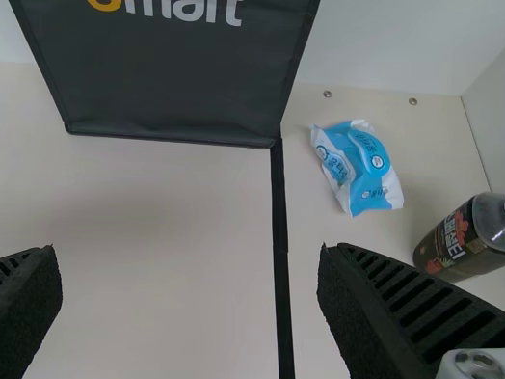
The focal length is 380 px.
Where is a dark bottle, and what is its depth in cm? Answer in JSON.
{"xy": [470, 239], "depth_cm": 37.7}
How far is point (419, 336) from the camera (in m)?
0.08
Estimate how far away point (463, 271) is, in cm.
41.4
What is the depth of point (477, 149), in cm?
56.6
